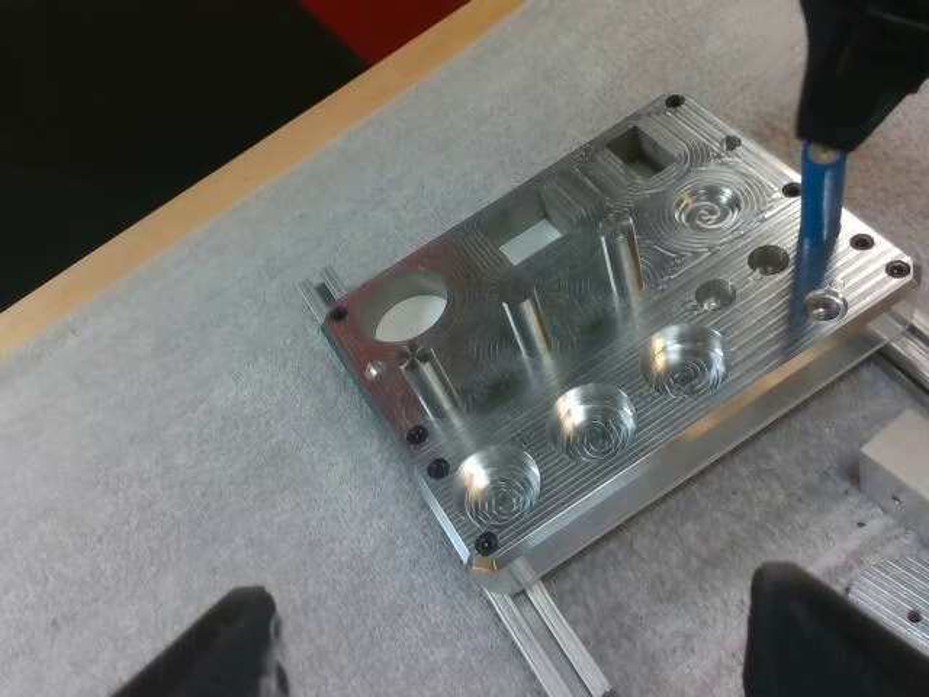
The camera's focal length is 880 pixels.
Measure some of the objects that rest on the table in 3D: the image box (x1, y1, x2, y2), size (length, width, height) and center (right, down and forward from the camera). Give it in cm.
- metal plate with holes: [305, 96, 917, 592]; [24.0, 22.6, 10.0]; [5.7, -3.2, 45.4] cm

